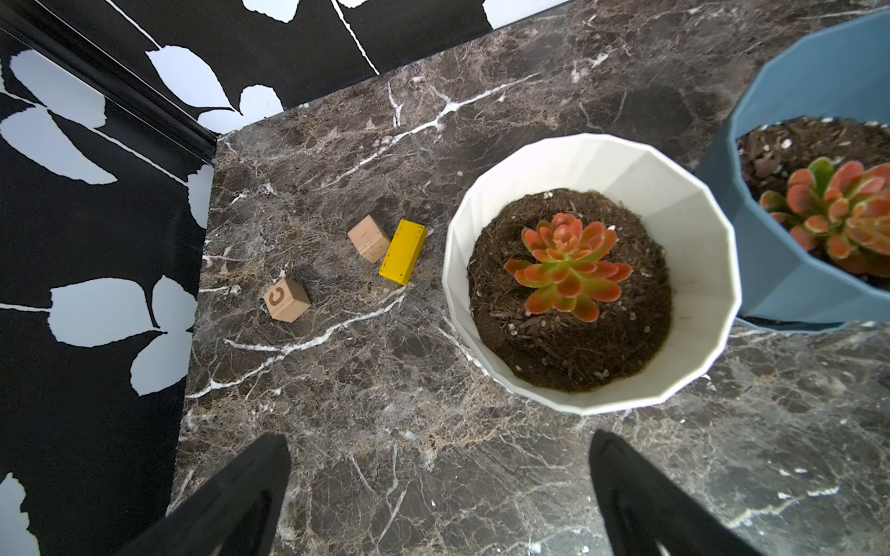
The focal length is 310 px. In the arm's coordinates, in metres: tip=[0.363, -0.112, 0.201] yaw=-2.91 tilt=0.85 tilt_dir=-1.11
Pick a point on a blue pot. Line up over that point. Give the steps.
Blue pot: pixel (794, 96)
Going straight down, the gripper lands at: (494, 410)
Gap right in the picture: about 0.198 m
Gap up in the picture: about 0.167 m
Picture right, in the arm's axes = (cos(yaw), sin(yaw)) = (cos(-2.91), sin(-2.91)) = (-0.973, -0.230)
Picture up, in the arm's axes = (-sin(yaw), cos(yaw)) = (0.230, -0.973)
Move = gap right * picture right + gap up * picture up = 0.198 * (-0.973, -0.230) + 0.167 * (0.230, -0.973) = (-0.154, -0.208) m
Target = tip + move = (0.363, -0.112) + (-0.154, -0.208) = (0.209, -0.320) m
Distance to move = sqrt((-0.154)^2 + (-0.208)^2) = 0.259 m
Lined up before moving (within 0.02 m)? 0.259 >= 0.02, so no
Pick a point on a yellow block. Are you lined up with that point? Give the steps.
Yellow block: pixel (403, 251)
Going straight down, the gripper lands at: (494, 410)
Gap right in the picture: about -0.079 m
Gap up in the picture: about 0.138 m
Picture right, in the arm's axes = (cos(yaw), sin(yaw)) = (cos(-2.91), sin(-2.91)) = (-0.973, -0.230)
Picture up, in the arm's axes = (-sin(yaw), cos(yaw)) = (0.230, -0.973)
Move = gap right * picture right + gap up * picture up = -0.079 * (-0.973, -0.230) + 0.138 * (0.230, -0.973) = (0.109, -0.116) m
Target = tip + move = (0.363, -0.112) + (0.109, -0.116) = (0.472, -0.228) m
Distance to move = sqrt(0.109^2 + (-0.116)^2) = 0.159 m
Lined up (within 0.02 m)? 0.159 >= 0.02, so no
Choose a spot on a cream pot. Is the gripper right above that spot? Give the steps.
Cream pot: pixel (713, 269)
Going straight down, the gripper lands at: (494, 410)
Gap right in the picture: about 0.119 m
Gap up in the picture: about 0.064 m
Picture right, in the arm's axes = (cos(yaw), sin(yaw)) = (cos(-2.91), sin(-2.91)) = (-0.973, -0.230)
Picture up, in the arm's axes = (-sin(yaw), cos(yaw)) = (0.230, -0.973)
Move = gap right * picture right + gap up * picture up = 0.119 * (-0.973, -0.230) + 0.064 * (0.230, -0.973) = (-0.101, -0.090) m
Target = tip + move = (0.363, -0.112) + (-0.101, -0.090) = (0.262, -0.202) m
Distance to move = sqrt((-0.101)^2 + (-0.090)^2) = 0.135 m
Lined up (within 0.02 m)? 0.135 >= 0.02, so no
